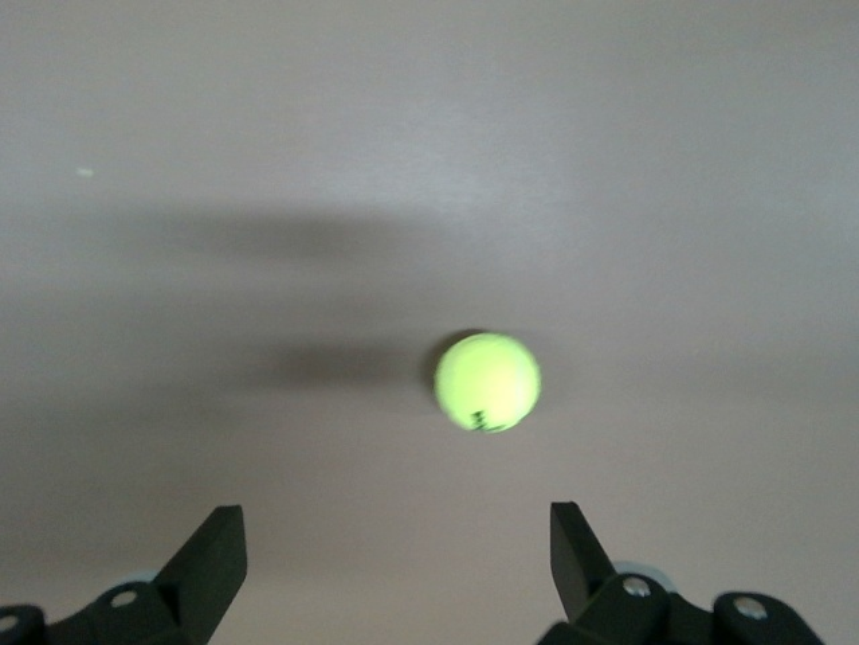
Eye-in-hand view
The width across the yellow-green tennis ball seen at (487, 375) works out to 70mm.
